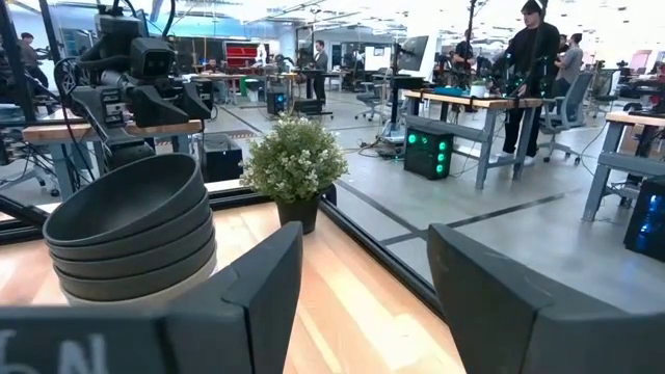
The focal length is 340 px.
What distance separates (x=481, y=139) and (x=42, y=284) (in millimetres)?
3736

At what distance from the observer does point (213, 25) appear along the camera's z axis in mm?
5066

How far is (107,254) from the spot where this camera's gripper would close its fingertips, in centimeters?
26.7

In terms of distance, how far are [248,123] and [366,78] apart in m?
2.145

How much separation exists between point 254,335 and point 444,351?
1.269ft

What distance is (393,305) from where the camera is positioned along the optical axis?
45.4 centimetres

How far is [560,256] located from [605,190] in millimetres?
1231

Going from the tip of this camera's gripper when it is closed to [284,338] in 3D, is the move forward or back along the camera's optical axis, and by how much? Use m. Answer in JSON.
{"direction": "back", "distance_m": 0.027}

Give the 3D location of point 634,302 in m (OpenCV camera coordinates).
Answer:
(1.708, 0.654, 1.867)

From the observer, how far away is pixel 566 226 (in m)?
2.768

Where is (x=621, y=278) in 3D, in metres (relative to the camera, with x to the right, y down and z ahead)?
(1.824, 0.578, 2.079)

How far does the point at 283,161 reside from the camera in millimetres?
561

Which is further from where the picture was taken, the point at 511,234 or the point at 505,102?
the point at 505,102

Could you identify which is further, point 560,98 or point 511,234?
point 560,98

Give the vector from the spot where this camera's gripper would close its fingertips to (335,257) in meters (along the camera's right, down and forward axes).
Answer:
(-0.005, 0.101, 0.463)

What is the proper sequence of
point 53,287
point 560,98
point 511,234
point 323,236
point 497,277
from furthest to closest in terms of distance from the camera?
point 560,98 > point 511,234 > point 323,236 > point 53,287 > point 497,277

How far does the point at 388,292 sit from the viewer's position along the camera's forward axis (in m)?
0.483

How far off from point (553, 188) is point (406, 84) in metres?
2.052

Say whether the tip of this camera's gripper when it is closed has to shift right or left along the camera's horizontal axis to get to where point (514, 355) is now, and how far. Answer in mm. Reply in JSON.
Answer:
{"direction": "right", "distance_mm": 25}

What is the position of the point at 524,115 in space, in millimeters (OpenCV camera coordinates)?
(2219, -824, 3833)

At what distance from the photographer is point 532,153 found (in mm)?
4406

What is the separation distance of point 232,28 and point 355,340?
570.5 centimetres

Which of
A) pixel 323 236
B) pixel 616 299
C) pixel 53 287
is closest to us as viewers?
pixel 53 287

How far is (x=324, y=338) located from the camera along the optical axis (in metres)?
0.399

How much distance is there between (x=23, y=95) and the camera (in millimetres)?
1864

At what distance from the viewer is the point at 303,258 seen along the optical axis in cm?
56.8
